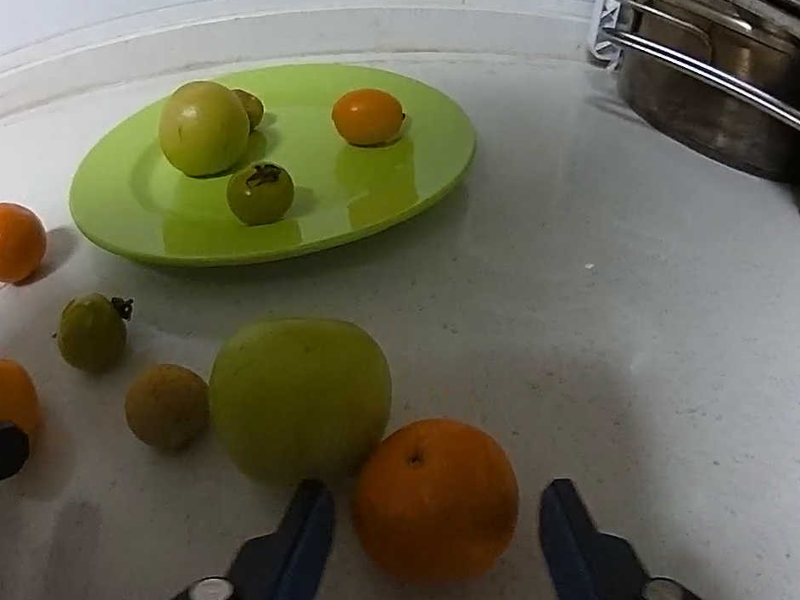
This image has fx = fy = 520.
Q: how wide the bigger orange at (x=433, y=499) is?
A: 4.0 cm
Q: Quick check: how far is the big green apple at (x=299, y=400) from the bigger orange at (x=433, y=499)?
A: 3.8 cm
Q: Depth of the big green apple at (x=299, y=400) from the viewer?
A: 11.8 cm
